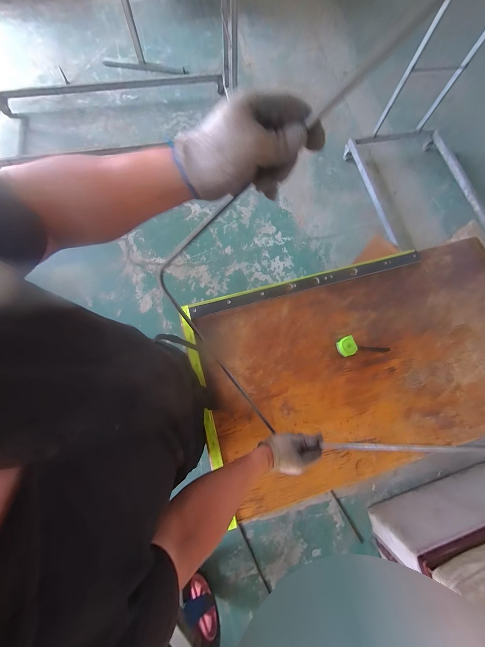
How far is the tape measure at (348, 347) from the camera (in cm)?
72.5
